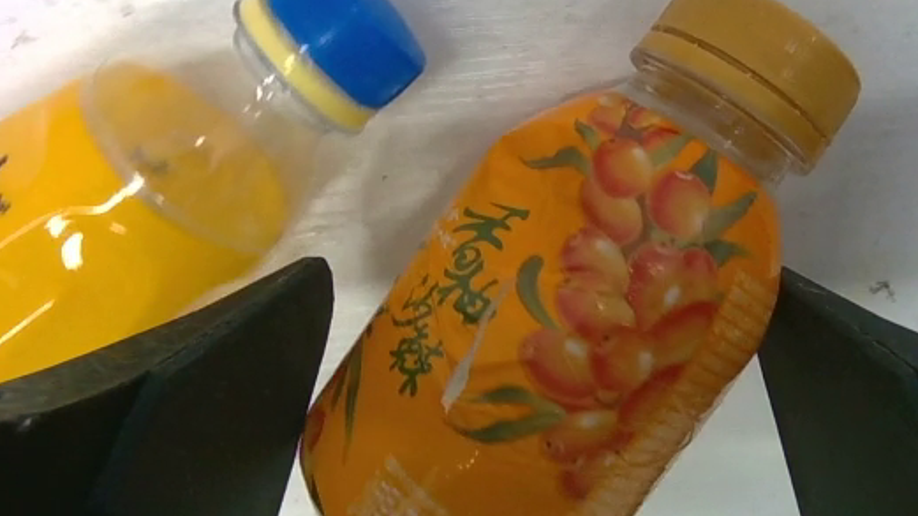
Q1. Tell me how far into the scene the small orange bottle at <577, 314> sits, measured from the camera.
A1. 4.1 in

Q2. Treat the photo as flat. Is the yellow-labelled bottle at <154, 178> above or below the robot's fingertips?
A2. Above

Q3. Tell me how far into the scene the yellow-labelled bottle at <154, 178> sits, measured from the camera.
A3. 4.6 in

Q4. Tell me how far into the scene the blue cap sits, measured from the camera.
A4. 4.7 in

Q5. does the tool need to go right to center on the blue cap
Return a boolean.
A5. False

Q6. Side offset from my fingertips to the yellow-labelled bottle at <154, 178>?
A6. Left by 2.6 in

